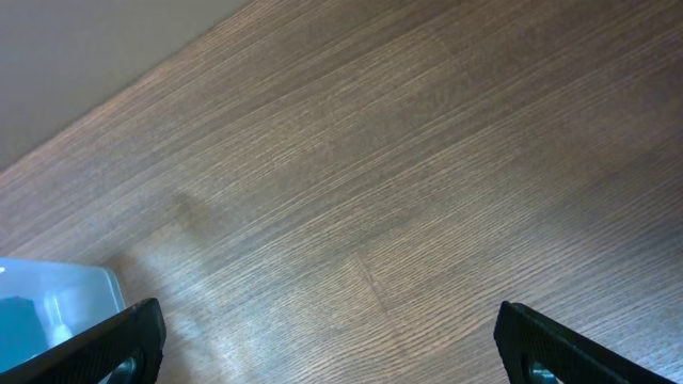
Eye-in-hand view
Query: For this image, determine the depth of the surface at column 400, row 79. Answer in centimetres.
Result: Approx. 33.1 centimetres
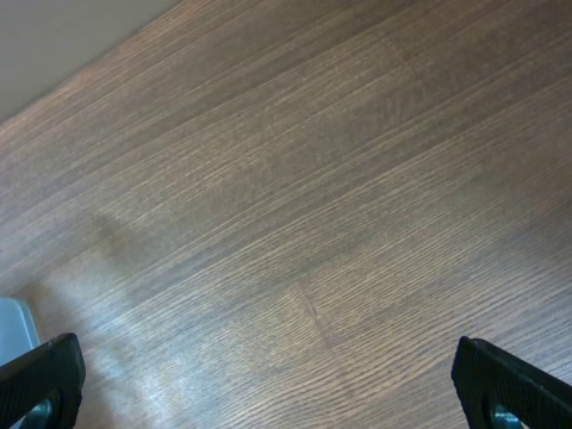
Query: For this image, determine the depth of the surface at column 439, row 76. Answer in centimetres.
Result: Approx. 32.1 centimetres
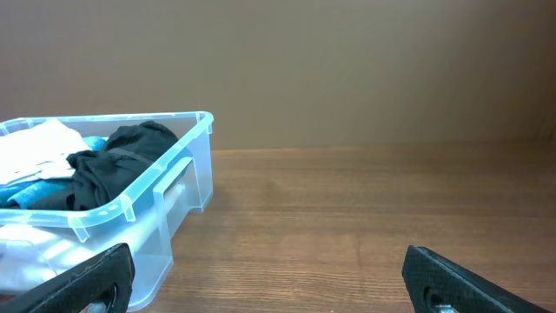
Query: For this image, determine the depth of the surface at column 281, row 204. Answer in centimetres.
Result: Approx. 44.0 centimetres
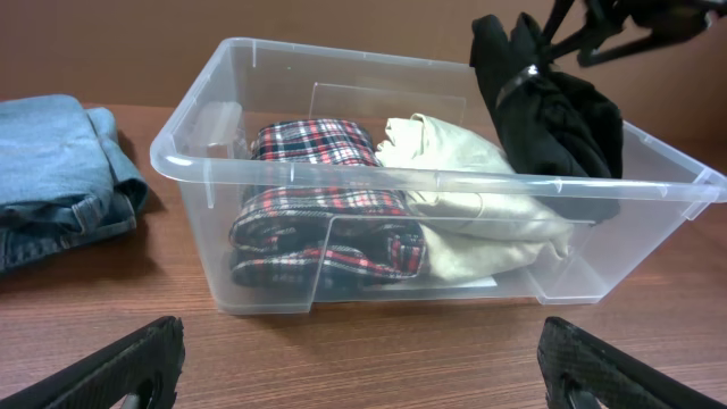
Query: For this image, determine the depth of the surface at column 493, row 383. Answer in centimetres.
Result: Approx. 25.5 centimetres
